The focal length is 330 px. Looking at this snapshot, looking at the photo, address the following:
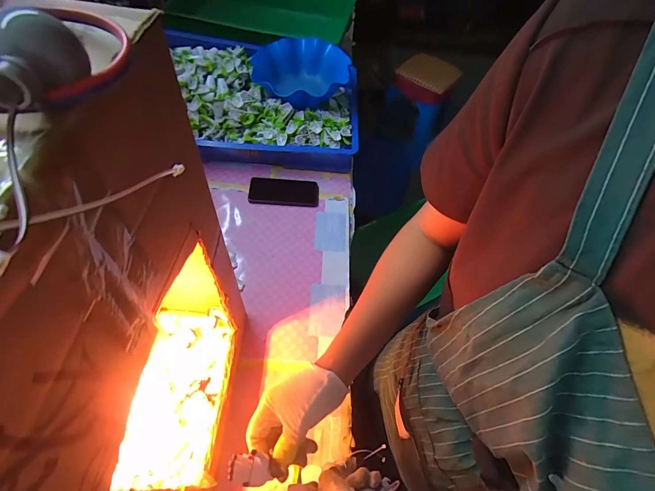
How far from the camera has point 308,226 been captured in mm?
753

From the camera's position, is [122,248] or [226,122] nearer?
[122,248]

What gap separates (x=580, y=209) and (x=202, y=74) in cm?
83.5

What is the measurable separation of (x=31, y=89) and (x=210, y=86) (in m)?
0.739

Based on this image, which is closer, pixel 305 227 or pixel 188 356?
pixel 188 356

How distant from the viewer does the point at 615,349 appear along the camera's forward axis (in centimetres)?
17.7

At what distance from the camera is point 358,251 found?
121.4cm

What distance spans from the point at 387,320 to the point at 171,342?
384mm

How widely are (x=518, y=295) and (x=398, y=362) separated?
0.296 metres

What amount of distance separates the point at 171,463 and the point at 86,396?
39.8cm

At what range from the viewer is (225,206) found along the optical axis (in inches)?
29.93

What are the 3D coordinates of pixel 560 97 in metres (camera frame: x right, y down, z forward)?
(0.134, -0.085, 0.190)

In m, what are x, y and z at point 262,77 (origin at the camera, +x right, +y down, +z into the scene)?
(-0.158, -0.410, 0.807)

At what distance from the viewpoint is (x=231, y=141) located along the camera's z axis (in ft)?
2.585

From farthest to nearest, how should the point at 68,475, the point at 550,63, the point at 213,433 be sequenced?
the point at 213,433 → the point at 550,63 → the point at 68,475

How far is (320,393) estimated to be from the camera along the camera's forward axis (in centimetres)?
35.1

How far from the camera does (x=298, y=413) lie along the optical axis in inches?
13.65

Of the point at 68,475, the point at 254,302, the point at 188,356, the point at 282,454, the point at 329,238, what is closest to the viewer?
the point at 68,475

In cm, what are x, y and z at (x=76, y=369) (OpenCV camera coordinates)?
(-12.5, 6.2, 16.5)

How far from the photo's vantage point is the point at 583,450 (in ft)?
0.625

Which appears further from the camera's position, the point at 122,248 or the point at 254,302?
the point at 254,302

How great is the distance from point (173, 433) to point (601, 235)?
22.61 inches

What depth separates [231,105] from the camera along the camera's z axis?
0.776 metres
